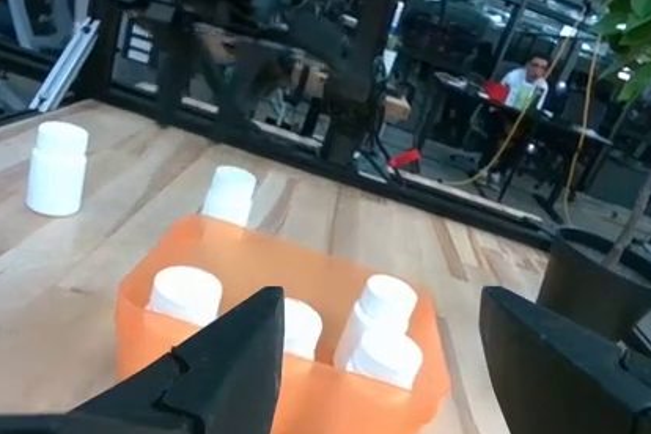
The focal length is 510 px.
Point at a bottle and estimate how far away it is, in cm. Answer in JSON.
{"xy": [57, 173], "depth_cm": 40.6}
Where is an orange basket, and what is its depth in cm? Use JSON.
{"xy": [351, 419], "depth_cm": 27.8}
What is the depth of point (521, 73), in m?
4.138
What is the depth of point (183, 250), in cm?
35.3
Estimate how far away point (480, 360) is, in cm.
44.8
